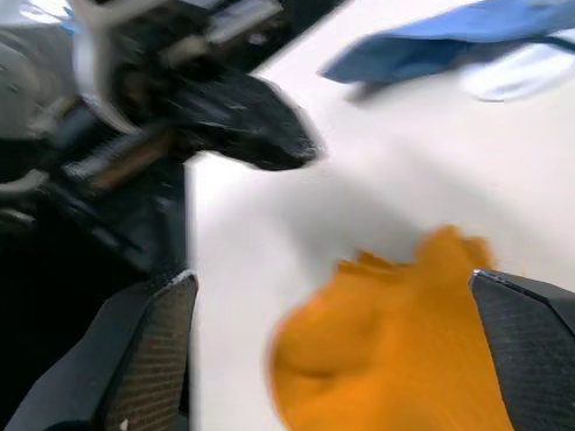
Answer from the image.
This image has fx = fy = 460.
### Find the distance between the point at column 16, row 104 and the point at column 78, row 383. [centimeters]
roughly 25.0 centimeters

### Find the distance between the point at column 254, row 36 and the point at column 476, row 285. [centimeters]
roughly 16.5 centimeters

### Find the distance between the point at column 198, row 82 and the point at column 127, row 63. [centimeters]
roughly 3.1 centimeters

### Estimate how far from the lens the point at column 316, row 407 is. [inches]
Looks like 7.2 inches.

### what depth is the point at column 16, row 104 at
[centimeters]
The camera is 26.0 centimeters from the point at column 16, row 104.

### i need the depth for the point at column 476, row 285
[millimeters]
It's about 100 millimeters away.

